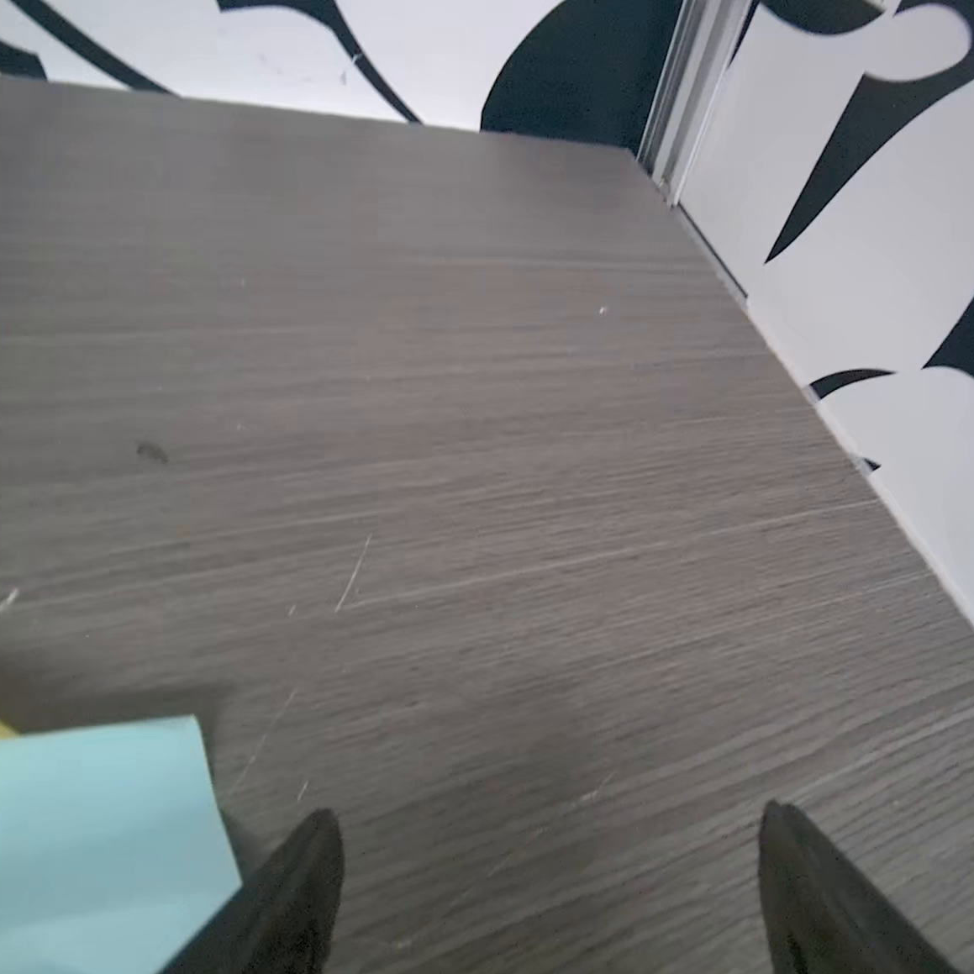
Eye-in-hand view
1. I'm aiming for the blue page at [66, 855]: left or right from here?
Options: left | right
left
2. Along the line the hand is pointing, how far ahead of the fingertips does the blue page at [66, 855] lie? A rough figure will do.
21 millimeters
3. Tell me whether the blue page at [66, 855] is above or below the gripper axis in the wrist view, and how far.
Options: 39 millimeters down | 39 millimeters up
39 millimeters down
